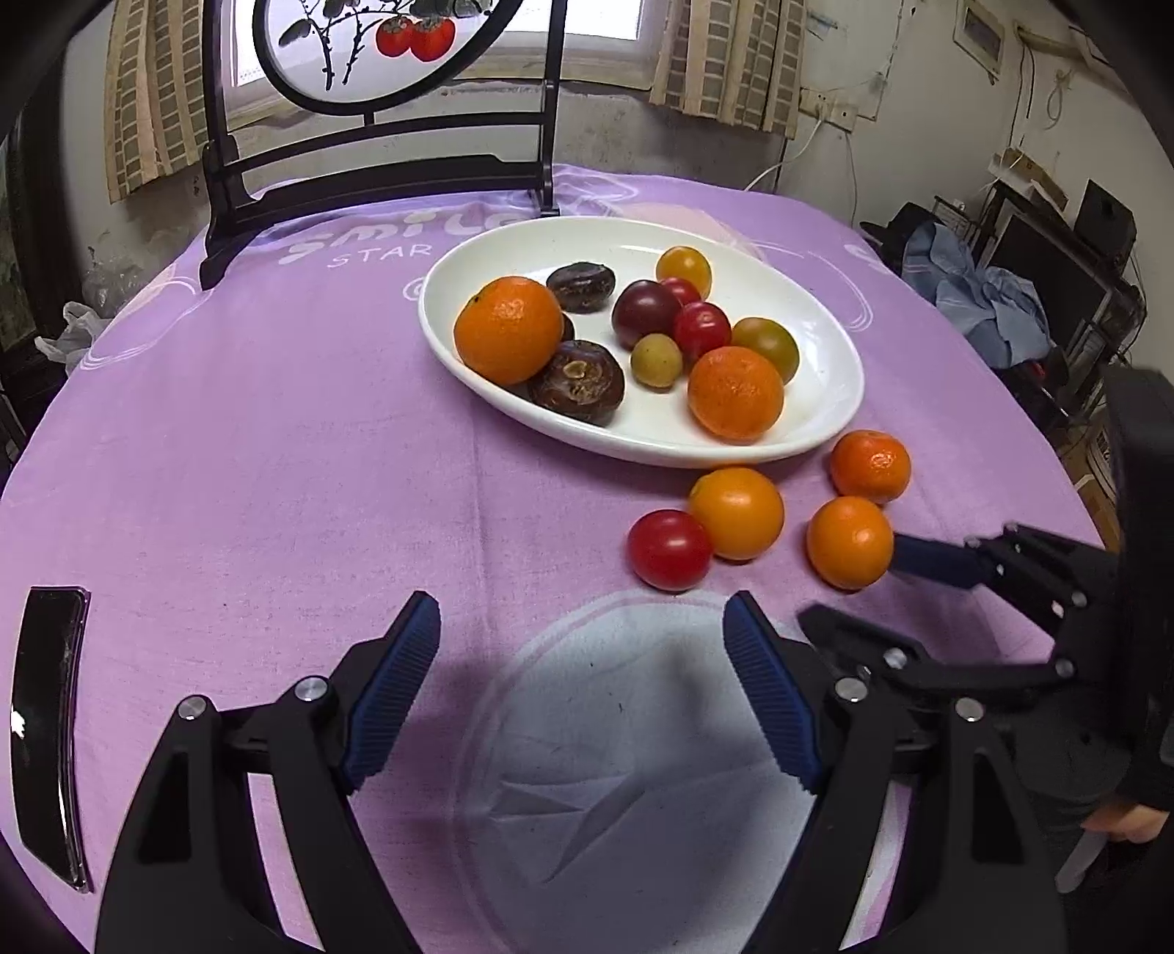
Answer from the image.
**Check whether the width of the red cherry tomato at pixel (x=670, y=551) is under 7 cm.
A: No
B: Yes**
B

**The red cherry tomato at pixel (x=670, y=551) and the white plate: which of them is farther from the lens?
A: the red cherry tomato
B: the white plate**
B

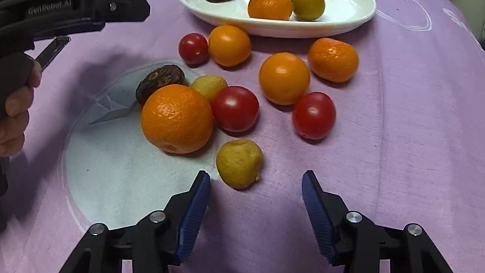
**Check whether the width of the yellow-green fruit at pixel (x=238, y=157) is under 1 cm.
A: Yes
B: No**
B

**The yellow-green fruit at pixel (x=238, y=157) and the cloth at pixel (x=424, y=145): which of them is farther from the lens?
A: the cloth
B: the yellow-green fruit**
A

